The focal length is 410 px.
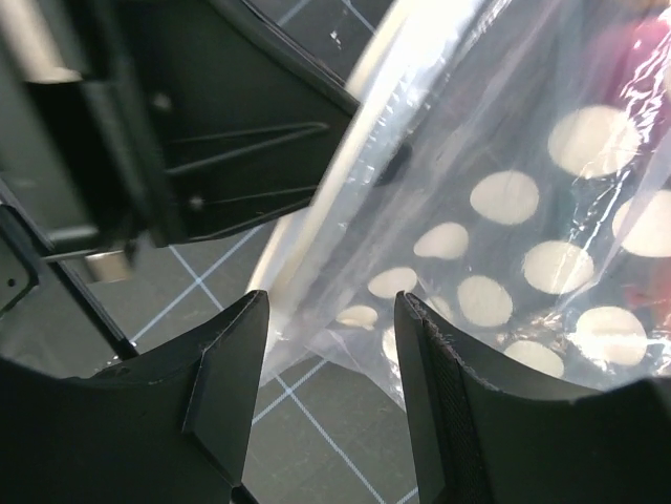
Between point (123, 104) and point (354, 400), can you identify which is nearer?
point (123, 104)

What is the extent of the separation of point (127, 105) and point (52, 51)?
0.63 inches

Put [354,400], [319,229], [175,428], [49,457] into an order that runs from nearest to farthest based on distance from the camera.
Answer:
[49,457], [175,428], [319,229], [354,400]

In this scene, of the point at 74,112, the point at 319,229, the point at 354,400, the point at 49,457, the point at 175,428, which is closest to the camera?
the point at 49,457

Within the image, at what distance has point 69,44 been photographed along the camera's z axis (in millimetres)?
75

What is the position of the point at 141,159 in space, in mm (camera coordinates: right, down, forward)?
(-47, -22, 97)

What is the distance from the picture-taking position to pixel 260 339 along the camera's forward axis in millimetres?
132

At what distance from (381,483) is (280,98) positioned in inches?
10.70

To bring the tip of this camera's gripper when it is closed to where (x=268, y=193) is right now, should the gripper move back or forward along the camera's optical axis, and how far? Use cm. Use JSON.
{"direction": "back", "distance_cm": 2.3}

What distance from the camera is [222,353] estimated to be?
91 millimetres

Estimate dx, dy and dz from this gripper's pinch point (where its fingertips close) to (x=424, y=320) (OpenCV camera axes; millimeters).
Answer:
(26, 1, -39)

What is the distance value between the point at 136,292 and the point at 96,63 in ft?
0.845

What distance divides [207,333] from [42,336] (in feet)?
0.960

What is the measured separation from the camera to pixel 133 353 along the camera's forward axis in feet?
1.006

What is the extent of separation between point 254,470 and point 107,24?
0.296 m

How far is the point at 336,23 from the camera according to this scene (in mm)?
296

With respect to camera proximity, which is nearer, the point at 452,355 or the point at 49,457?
the point at 49,457

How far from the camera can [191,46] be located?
9.5 centimetres

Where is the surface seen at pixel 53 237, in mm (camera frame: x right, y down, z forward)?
(-64, -3, 92)

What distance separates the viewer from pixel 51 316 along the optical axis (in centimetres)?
31.1

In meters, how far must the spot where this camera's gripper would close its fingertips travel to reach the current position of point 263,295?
0.025

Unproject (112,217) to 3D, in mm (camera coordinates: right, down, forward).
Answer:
(-55, -8, 99)

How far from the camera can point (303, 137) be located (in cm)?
11.9

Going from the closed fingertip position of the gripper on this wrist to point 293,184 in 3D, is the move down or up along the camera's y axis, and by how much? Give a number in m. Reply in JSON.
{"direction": "up", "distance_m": 0.039}

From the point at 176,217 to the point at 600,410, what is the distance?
0.102 meters

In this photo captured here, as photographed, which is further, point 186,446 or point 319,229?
point 319,229

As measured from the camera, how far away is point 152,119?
9.9 centimetres
